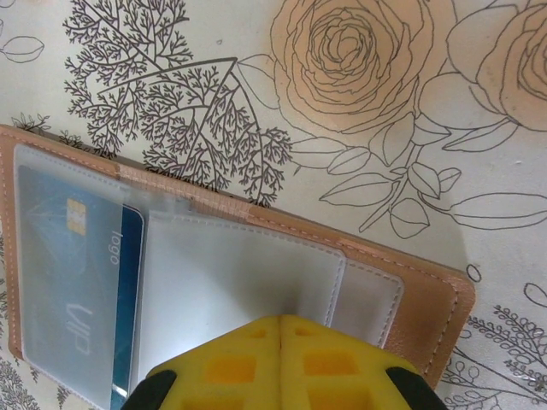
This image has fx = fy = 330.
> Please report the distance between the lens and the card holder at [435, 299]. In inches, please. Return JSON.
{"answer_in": 3.2}
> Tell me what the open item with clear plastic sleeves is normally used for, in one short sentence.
It is normally used for holding and protecting cards.
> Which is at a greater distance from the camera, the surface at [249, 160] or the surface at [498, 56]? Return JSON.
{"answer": "surface at [249, 160]"}
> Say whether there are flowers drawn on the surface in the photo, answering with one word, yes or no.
Yes
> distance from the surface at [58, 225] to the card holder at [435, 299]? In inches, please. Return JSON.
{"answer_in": 4.9}
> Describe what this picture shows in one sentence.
A yellow gripper is over an open tan card holder with clear sleeves and a blue card inside, lying on a white surface printed with flowers and leaves.
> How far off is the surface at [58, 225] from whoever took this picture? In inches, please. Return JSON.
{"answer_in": 4.7}
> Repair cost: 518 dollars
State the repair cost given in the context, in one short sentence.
The repair cost is 518 dollars.
